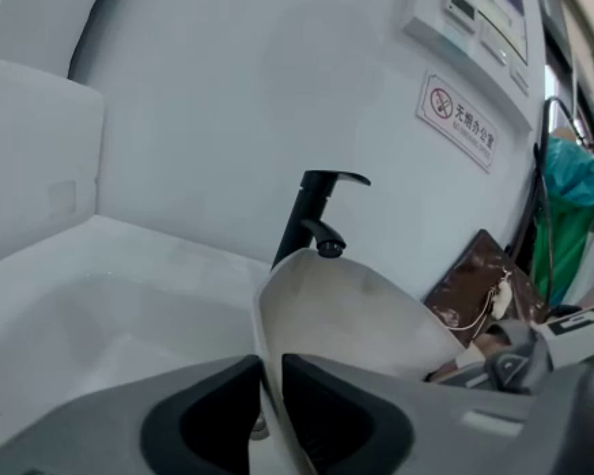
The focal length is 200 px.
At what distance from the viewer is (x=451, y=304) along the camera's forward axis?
0.419 meters

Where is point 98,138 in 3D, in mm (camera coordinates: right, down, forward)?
(-351, -194, 257)

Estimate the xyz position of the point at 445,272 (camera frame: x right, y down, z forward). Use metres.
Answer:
(0.371, 0.080, 0.457)

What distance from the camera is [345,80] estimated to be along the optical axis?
0.321m

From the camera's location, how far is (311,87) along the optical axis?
0.316 metres

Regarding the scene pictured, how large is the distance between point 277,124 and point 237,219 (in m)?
0.178

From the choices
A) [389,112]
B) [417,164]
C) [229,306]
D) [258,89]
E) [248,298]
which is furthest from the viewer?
[417,164]

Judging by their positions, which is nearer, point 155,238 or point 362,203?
point 155,238

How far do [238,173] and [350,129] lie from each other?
0.687ft

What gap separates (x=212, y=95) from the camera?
0.958 ft

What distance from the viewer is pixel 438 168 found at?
0.389 m

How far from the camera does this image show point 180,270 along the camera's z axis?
0.265m

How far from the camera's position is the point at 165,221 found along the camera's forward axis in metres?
0.330

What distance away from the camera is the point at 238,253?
0.369 meters

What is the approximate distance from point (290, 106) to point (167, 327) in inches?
15.31

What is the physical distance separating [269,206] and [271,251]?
0.273 ft

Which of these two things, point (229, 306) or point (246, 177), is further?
point (246, 177)

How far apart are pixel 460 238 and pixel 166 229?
0.648 m

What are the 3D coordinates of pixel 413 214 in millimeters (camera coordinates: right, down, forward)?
(244, -51, 408)

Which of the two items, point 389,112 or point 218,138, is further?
point 389,112

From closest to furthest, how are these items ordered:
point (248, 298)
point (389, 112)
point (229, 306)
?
1. point (229, 306)
2. point (248, 298)
3. point (389, 112)

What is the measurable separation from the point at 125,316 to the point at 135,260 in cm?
8.0

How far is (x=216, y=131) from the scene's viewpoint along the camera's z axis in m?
0.309
